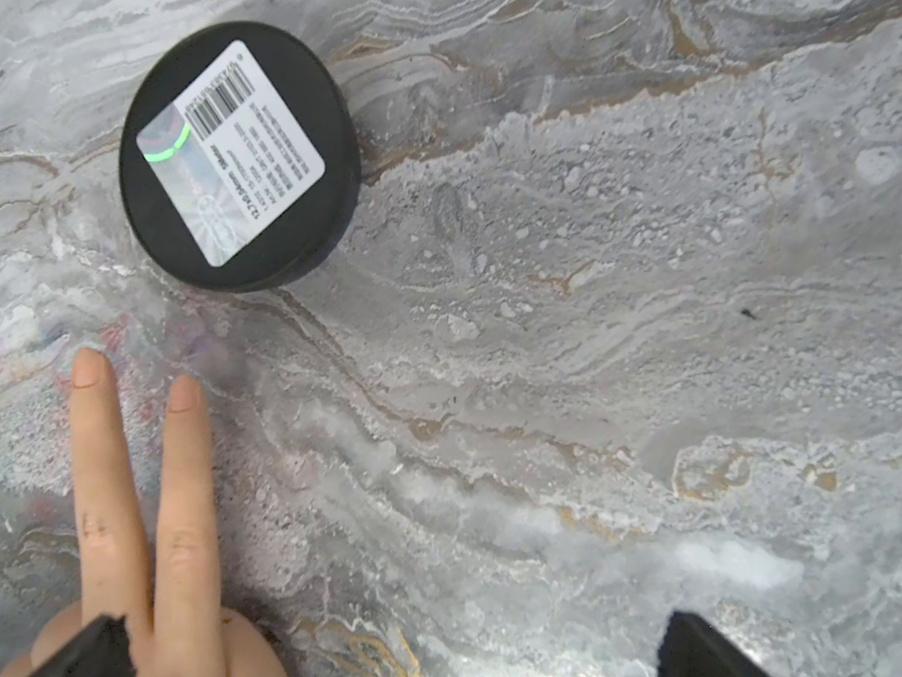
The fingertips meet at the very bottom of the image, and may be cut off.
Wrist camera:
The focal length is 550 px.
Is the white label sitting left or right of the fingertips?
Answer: Left
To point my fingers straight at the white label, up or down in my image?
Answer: Up
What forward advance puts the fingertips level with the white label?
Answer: 12.7 cm
